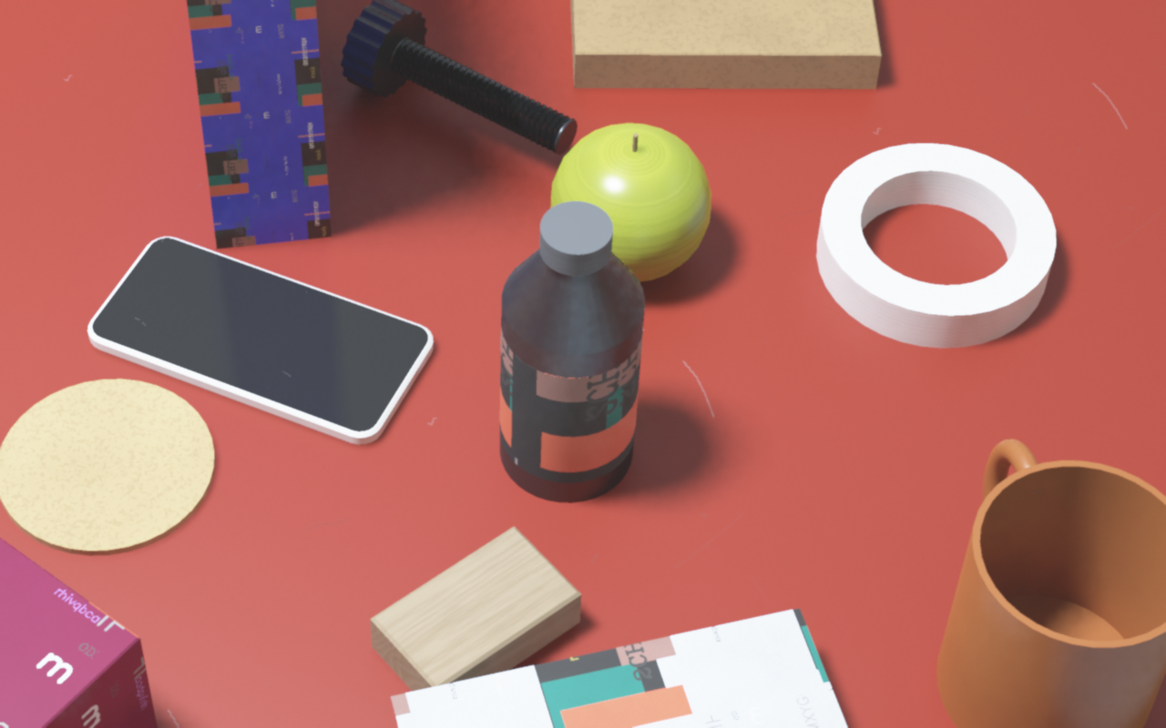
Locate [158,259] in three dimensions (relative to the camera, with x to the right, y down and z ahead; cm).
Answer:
(-20.4, -5.0, 117.0)

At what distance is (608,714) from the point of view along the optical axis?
39.06 inches

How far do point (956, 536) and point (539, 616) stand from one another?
0.198 m

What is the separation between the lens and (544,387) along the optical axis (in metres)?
1.036

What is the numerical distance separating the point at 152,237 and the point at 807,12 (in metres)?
0.358

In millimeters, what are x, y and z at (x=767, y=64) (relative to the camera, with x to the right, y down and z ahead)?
(95, -154, 1257)

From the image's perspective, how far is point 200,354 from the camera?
3.720 ft

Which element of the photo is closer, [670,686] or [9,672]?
[9,672]

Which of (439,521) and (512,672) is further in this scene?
(439,521)

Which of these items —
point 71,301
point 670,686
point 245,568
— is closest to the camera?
point 670,686

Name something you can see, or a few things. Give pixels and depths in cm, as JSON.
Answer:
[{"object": "bottle", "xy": [570, 360], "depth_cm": 102.0}, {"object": "bolt", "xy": [404, 56], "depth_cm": 123.5}]

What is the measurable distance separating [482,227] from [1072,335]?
0.291 m

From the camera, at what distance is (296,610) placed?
1.055m

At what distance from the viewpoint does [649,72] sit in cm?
125.9

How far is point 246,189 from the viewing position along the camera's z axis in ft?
3.800

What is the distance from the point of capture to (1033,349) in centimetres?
116.4

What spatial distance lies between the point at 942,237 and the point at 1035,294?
0.065 m

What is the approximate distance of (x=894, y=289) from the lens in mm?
1153
